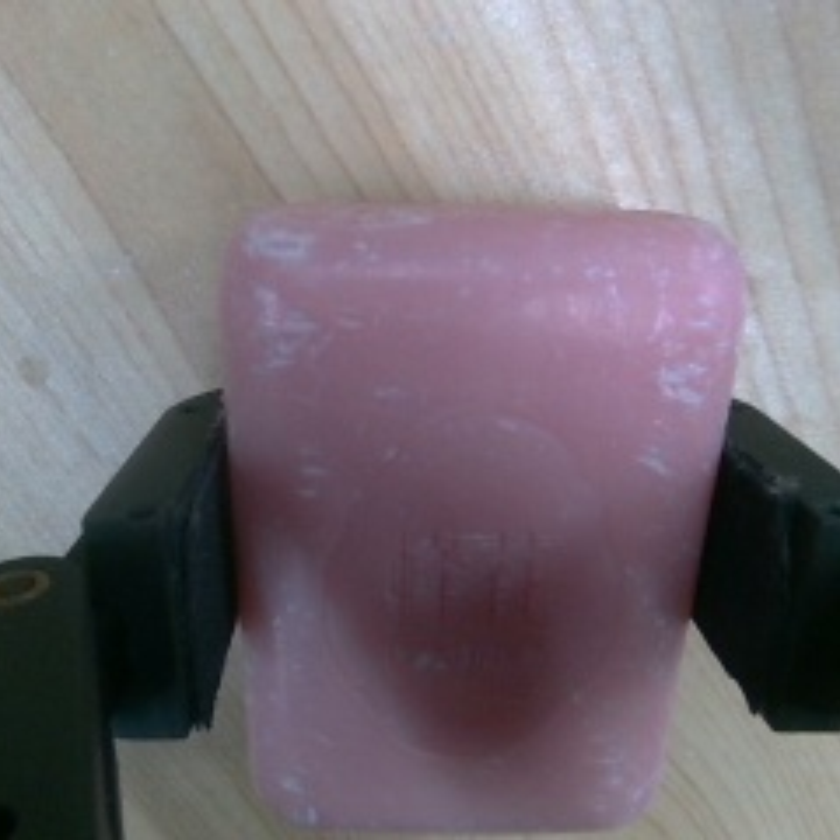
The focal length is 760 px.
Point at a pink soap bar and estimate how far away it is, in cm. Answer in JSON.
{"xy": [481, 351], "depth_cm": 6.5}
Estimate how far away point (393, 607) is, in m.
0.075
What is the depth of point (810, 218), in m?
0.099
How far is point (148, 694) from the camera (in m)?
0.067
